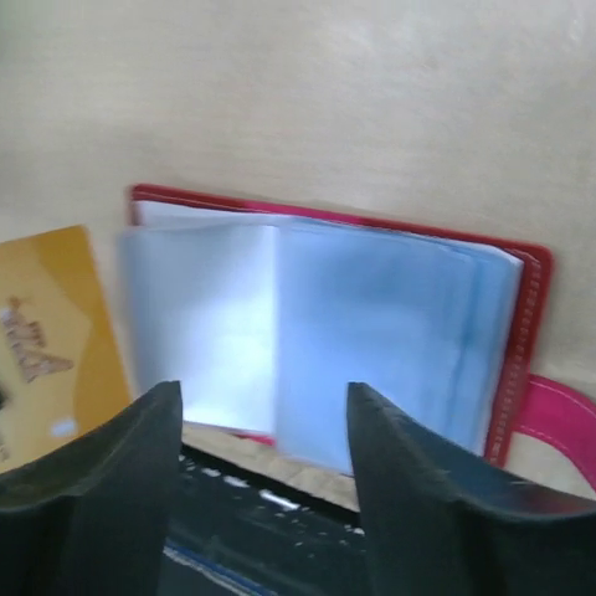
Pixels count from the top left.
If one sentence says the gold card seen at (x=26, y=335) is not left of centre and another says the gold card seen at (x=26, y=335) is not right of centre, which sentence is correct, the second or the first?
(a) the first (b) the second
b
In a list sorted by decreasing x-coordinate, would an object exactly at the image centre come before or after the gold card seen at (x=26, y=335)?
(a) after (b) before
b
